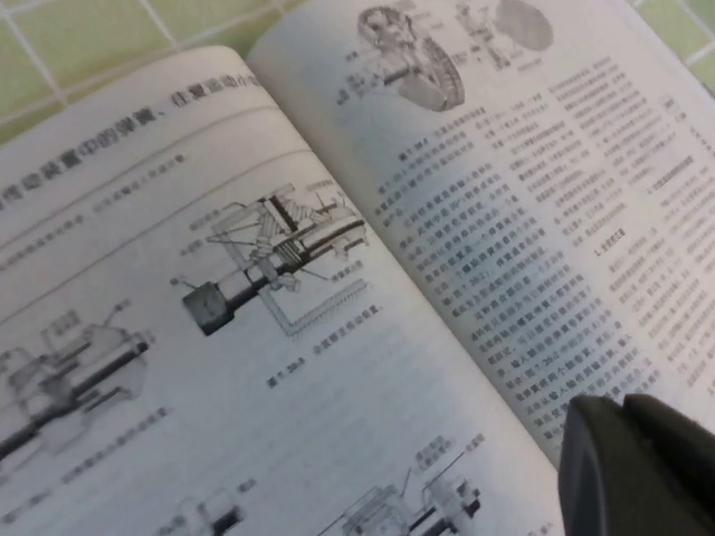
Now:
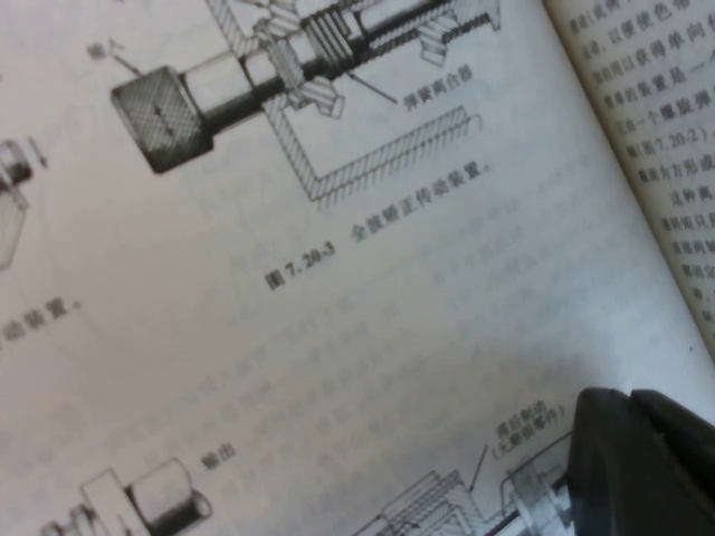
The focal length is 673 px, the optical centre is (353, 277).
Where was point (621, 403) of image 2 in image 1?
on the gripper
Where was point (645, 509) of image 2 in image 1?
on the gripper
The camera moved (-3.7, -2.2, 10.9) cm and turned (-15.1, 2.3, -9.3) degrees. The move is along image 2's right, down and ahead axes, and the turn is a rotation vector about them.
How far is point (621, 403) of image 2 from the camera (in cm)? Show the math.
Same point in image 1: it moves with the camera, so can't triangulate
Estimated depth ≈ 10.6 cm
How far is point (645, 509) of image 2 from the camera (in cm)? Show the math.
Same point in image 1: it moves with the camera, so can't triangulate
Estimated depth ≈ 7.6 cm
